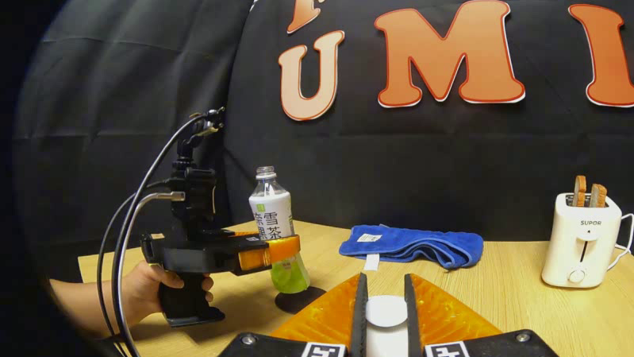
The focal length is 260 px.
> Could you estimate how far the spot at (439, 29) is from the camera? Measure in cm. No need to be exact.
47 cm
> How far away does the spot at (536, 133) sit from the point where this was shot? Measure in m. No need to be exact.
0.36 m
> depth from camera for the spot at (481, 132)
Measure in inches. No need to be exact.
18 in
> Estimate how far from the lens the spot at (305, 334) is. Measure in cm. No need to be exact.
9 cm
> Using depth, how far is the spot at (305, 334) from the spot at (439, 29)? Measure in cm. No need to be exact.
68 cm
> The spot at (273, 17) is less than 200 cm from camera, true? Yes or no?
yes
